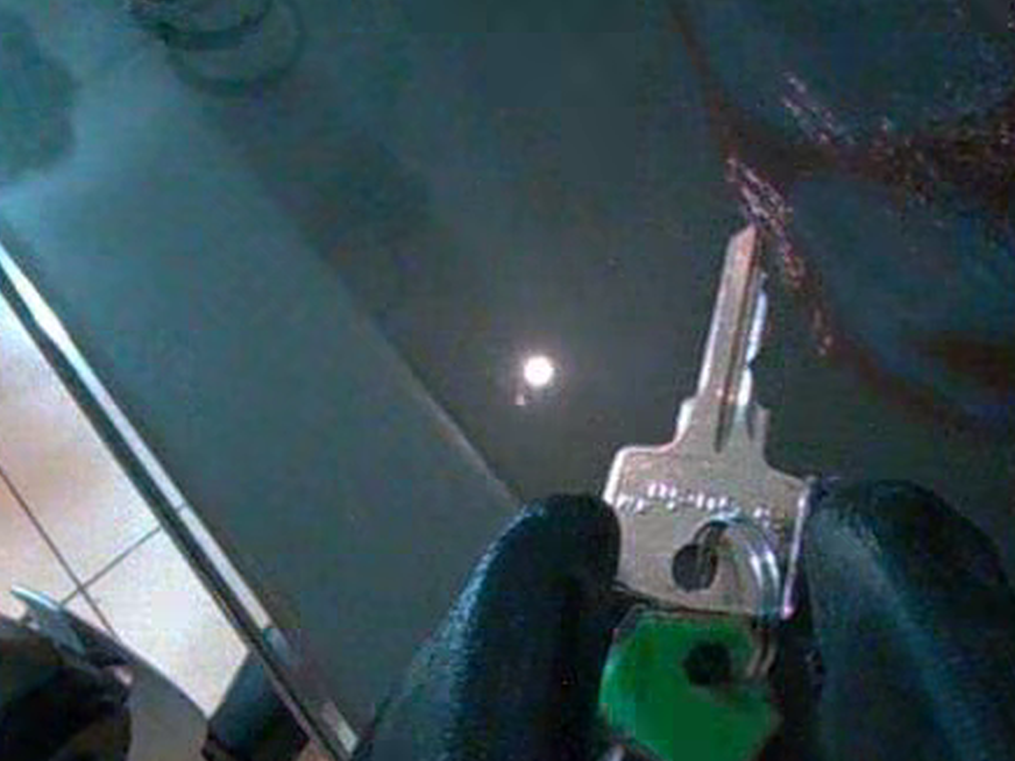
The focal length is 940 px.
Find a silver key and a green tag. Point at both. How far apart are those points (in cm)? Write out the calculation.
Silver key: at (694, 487), depth ≈ 10.7 cm
Green tag: at (678, 703), depth ≈ 10.2 cm
Gap across the image ≈ 2.3 cm
Depth gap = 10.7 - 10.2 = 0.5 cm
Straight-line distance = √(gap across the image² + depth gap²) = √(2.3² + 0.5²) = 2.4 cm
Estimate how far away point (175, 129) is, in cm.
15.5
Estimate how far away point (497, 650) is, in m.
0.070
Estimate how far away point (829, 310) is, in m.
0.132
